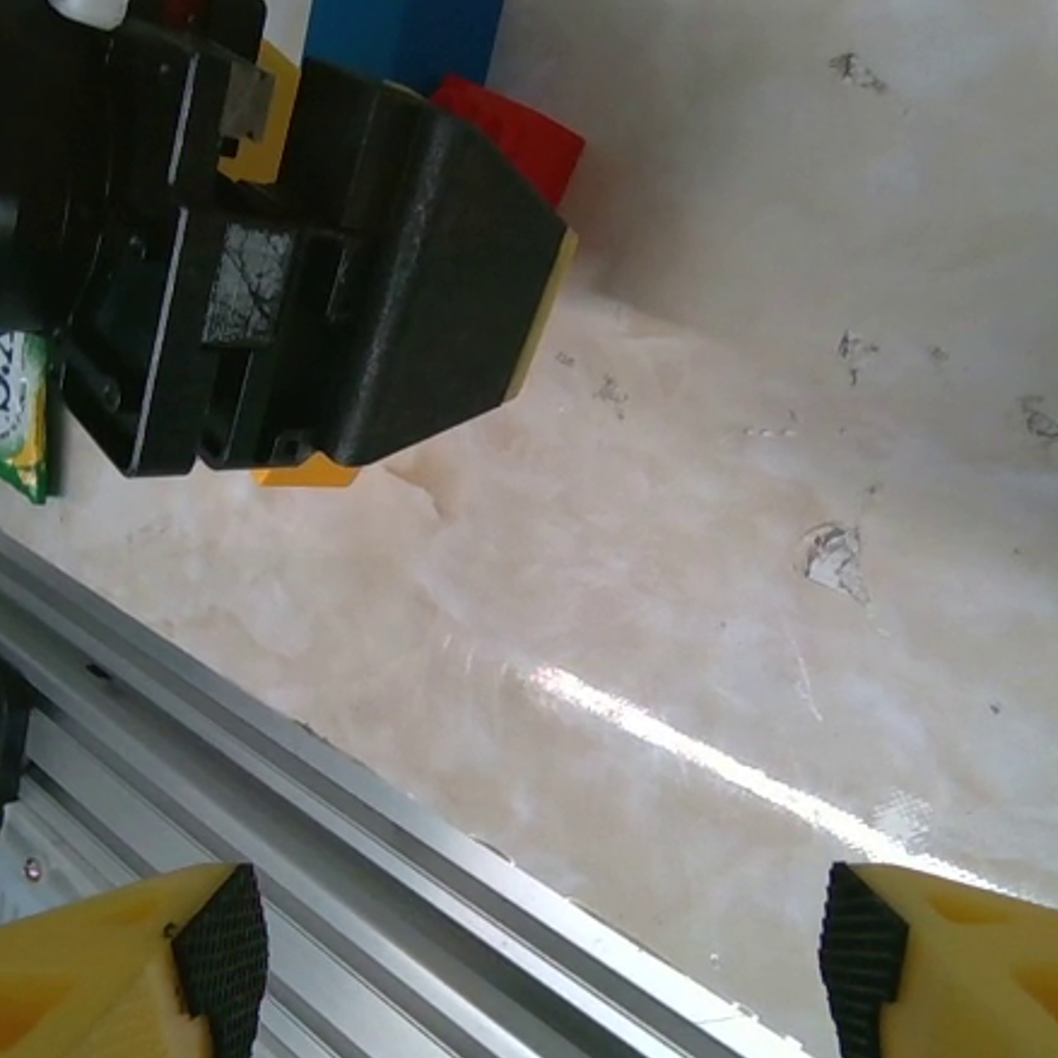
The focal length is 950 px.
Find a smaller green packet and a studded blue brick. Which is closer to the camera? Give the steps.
Smaller green packet: pixel (1, 372), depth ~ 33.4 cm
Studded blue brick: pixel (408, 25), depth ~ 21.2 cm
Comparison: 21.2 < 33.4
Closer to the camera: studded blue brick
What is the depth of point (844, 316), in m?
0.190
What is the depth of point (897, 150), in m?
0.182
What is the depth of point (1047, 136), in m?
0.168
